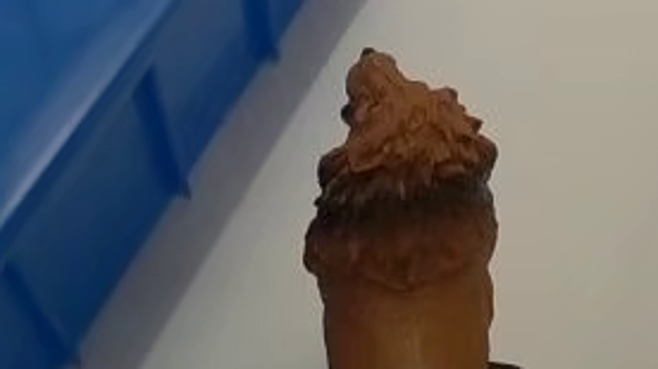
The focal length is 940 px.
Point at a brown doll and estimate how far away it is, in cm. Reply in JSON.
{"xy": [408, 282], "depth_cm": 15.6}
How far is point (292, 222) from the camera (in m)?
0.231
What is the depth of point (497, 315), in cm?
21.9
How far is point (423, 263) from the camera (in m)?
0.156
